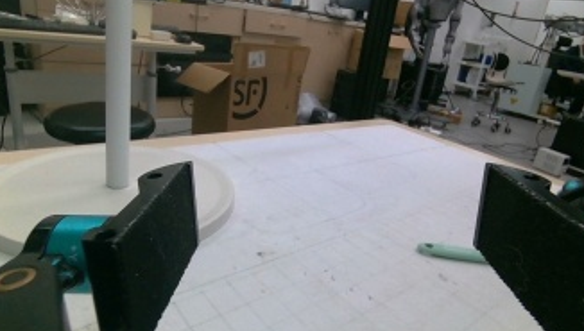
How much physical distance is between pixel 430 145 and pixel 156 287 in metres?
0.648

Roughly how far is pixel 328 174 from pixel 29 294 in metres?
0.427

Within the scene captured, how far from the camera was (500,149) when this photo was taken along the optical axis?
3.242m

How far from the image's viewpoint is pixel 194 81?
5.973 feet

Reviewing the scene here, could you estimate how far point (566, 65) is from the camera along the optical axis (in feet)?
15.334

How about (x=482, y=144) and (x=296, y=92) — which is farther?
(x=482, y=144)

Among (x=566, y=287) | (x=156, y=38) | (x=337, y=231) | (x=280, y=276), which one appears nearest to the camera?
(x=566, y=287)

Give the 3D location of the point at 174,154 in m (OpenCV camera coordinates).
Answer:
(-0.131, -0.012, 0.439)

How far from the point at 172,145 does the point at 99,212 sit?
0.208 meters

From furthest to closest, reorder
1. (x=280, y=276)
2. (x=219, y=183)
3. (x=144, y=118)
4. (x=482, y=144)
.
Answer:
(x=482, y=144) → (x=144, y=118) → (x=219, y=183) → (x=280, y=276)

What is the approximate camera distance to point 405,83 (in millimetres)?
4096

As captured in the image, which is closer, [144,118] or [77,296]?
[77,296]

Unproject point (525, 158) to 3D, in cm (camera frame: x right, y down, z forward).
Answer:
(186.9, -5.8, 305.8)

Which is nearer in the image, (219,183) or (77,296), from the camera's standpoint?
(77,296)

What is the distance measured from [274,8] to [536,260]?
3261 mm

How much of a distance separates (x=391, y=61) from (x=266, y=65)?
74.75 inches

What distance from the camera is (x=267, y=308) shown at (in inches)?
9.76

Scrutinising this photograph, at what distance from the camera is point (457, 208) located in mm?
433

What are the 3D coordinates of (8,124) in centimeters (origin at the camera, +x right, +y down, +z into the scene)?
(-163.3, -23.7, 225.0)

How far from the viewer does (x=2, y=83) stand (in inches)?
91.95

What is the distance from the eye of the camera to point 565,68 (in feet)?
15.198

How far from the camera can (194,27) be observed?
2680mm

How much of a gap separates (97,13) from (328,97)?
89.47 inches
